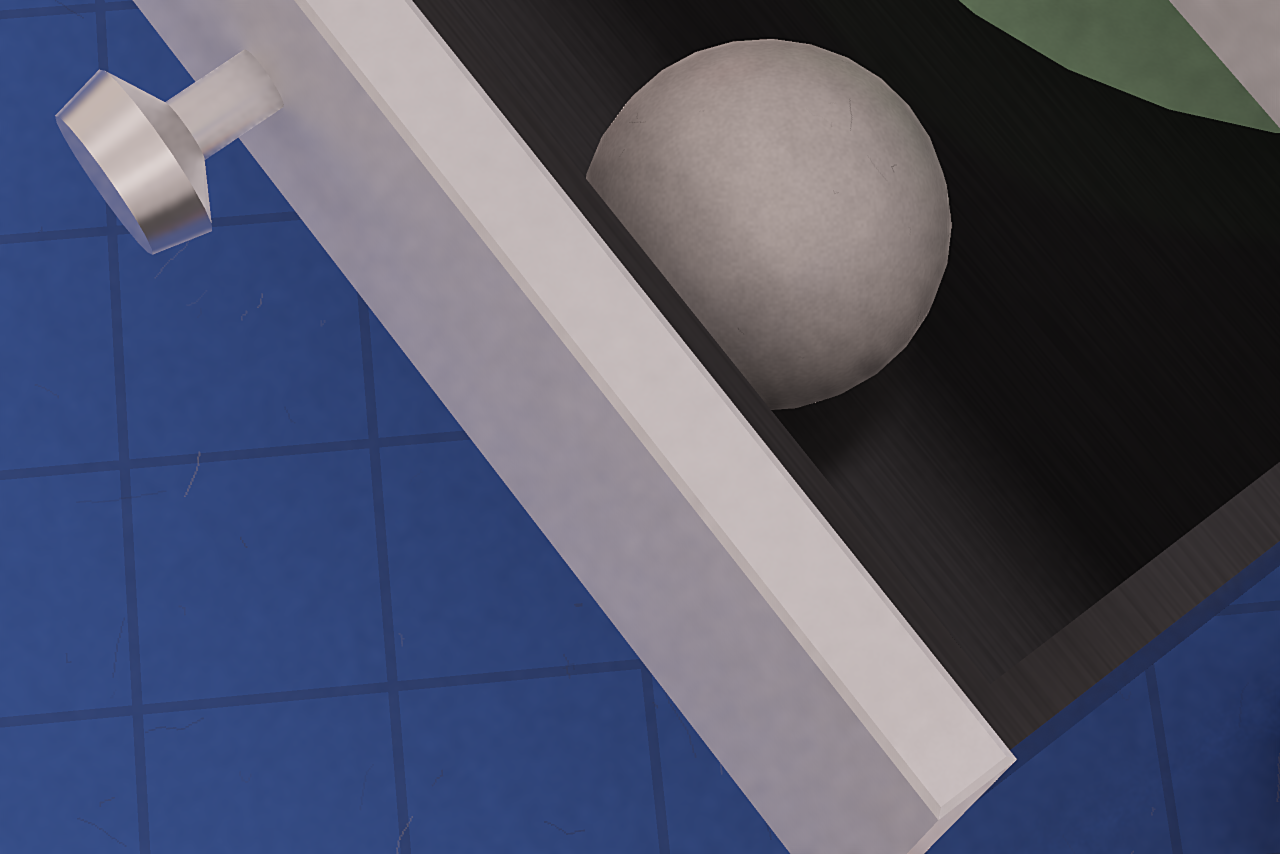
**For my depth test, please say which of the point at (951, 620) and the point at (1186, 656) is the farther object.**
the point at (1186, 656)

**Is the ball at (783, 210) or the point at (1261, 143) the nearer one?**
the ball at (783, 210)

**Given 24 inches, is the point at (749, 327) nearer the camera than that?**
yes

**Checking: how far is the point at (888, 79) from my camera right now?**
18.8 inches

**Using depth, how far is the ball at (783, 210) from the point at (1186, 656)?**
8.4 inches

